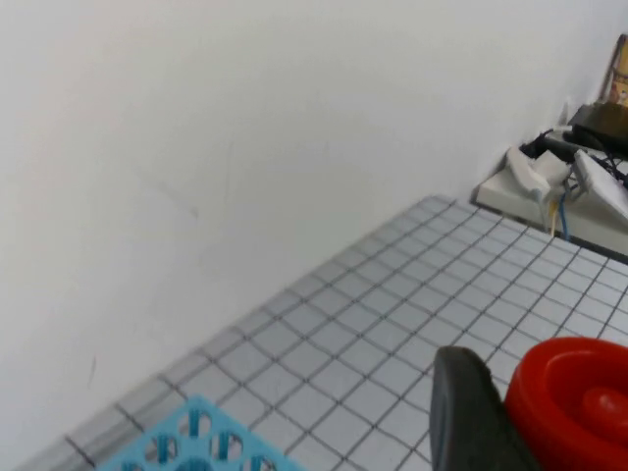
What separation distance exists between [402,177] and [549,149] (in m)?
0.477

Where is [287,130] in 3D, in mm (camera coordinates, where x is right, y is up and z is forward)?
(-27, 107, 566)

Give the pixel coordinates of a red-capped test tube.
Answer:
(579,401)

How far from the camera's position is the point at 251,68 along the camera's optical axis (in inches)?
19.41

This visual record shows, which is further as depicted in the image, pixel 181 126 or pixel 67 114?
pixel 181 126

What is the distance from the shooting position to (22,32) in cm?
33.8

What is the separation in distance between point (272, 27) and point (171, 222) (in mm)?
180

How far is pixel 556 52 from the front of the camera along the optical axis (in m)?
1.091

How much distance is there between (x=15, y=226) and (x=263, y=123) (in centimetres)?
22.8

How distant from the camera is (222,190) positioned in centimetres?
53.1

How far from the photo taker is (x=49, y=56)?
0.357 meters

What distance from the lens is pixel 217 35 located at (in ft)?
1.476

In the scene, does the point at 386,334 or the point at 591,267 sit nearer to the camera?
the point at 386,334

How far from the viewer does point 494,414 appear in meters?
0.087

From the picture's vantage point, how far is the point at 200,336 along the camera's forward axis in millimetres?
592

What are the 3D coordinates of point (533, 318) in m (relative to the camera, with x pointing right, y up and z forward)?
(0.248, -0.087, 0.687)

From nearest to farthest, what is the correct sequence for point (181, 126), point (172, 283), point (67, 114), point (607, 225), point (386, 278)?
point (67, 114), point (181, 126), point (172, 283), point (386, 278), point (607, 225)

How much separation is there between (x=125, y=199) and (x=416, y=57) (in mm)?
404
